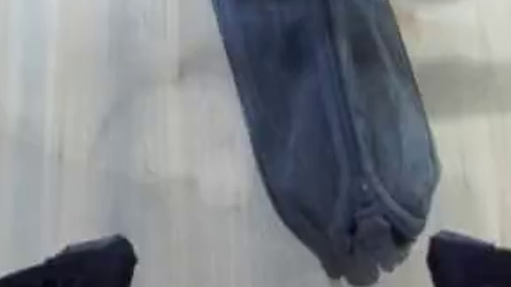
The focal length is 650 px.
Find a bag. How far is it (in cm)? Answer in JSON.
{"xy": [337, 127], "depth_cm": 26.6}
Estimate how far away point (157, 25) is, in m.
0.356
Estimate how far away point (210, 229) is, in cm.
33.3
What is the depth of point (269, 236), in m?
0.333
